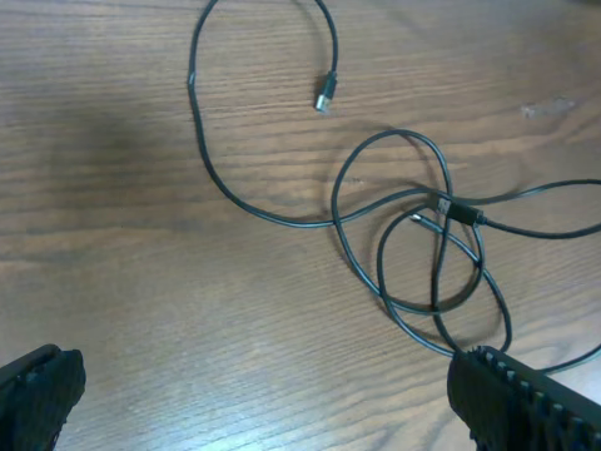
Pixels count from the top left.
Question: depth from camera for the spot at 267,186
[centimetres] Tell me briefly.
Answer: Maybe 32.5 cm.

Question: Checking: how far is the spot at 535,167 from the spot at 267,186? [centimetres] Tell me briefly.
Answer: approx 29.0 cm

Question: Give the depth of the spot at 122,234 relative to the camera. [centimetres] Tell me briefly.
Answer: Its depth is about 27.6 cm.

